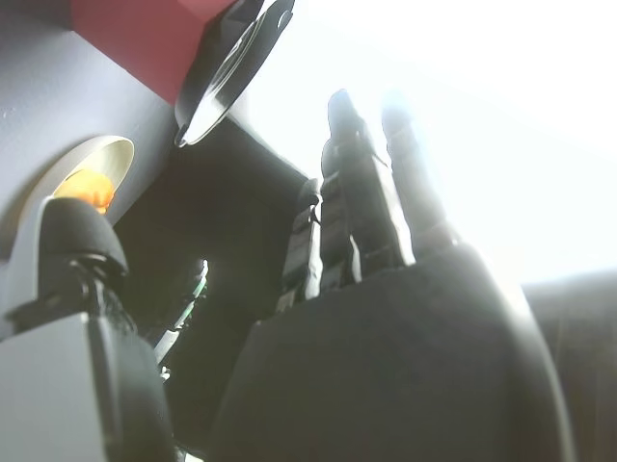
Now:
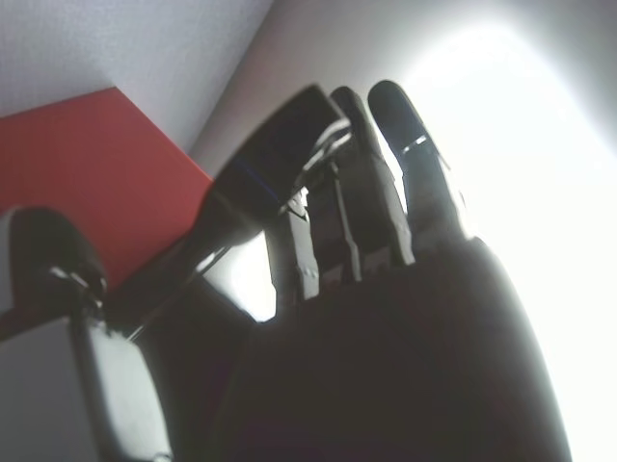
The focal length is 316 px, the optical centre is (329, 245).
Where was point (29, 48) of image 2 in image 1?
out of view
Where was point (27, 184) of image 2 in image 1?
out of view
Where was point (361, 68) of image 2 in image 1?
out of view
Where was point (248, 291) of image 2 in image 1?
[280, 138]
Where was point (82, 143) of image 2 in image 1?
out of view
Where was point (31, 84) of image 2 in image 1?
out of view
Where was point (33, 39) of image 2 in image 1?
out of view
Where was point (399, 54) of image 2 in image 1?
out of view
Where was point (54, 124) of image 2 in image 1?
out of view
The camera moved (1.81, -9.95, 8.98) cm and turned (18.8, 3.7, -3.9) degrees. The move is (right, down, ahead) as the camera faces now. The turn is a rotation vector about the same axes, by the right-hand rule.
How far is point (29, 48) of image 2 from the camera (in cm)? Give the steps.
Match in image 1: out of view, so can't triangulate
Estimated depth ≈ 13.6 cm
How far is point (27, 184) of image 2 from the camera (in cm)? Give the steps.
Match in image 1: out of view, so can't triangulate
Estimated depth ≈ 14.3 cm
